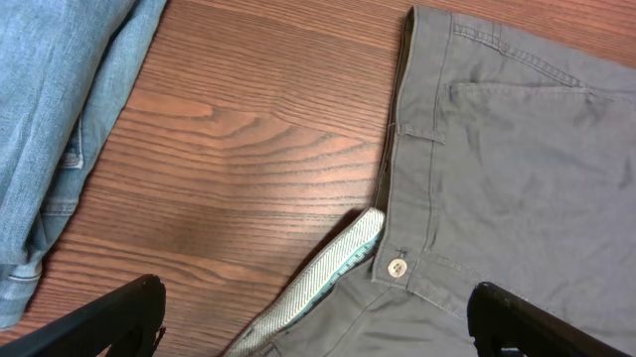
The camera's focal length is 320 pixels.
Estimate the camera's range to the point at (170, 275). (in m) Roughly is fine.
0.25
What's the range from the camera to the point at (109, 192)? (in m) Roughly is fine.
0.25
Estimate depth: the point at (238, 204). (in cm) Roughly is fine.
26
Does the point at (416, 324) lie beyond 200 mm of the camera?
yes
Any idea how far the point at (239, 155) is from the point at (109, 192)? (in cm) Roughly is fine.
10
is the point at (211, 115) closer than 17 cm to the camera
no
